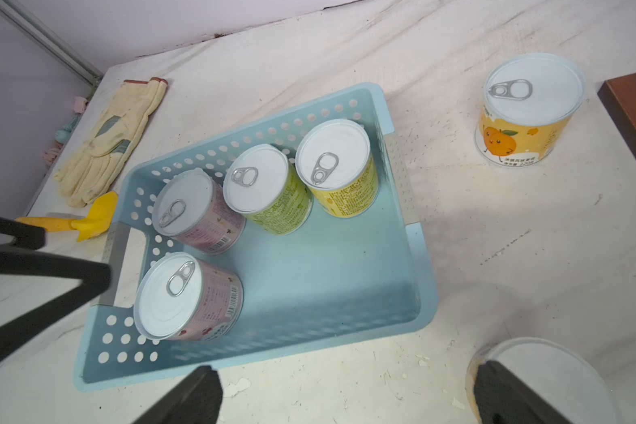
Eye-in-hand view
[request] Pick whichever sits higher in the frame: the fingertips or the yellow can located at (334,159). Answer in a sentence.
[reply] The yellow can located at (334,159) is higher in the frame.
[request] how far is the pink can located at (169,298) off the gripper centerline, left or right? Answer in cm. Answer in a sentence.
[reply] With respect to the gripper tips, the lateral displacement of the pink can located at (169,298) is 16.6 centimeters left.
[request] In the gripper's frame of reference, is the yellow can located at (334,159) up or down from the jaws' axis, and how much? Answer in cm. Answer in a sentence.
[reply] The up/down offset of the yellow can located at (334,159) from the tool axis, in the end effector's frame, is 2.1 centimeters up.
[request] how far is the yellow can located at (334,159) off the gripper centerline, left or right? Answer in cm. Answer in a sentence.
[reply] With respect to the gripper tips, the lateral displacement of the yellow can located at (334,159) is 1.3 centimeters left.
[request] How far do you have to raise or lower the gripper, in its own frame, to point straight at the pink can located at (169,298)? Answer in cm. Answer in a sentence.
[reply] The TCP, moving up or down in the gripper frame to center on the pink can located at (169,298), needs to go 8.5 centimeters down.
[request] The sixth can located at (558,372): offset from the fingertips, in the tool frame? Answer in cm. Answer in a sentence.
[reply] Using the gripper's own axes, the move from the fingertips to the sixth can located at (558,372) is 11.5 centimeters right, 4.7 centimeters down and 3.7 centimeters forward.
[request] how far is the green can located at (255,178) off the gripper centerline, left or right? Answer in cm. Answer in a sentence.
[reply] With respect to the gripper tips, the lateral displacement of the green can located at (255,178) is 9.4 centimeters left.
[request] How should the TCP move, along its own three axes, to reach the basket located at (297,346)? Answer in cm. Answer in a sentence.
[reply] The fingertips will meet the basket located at (297,346) after a gripper-frame move of 3.2 centimeters left, 6.1 centimeters down and 6.4 centimeters forward.
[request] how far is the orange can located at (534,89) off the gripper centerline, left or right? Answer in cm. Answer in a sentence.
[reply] With respect to the gripper tips, the lateral displacement of the orange can located at (534,89) is 16.1 centimeters right.
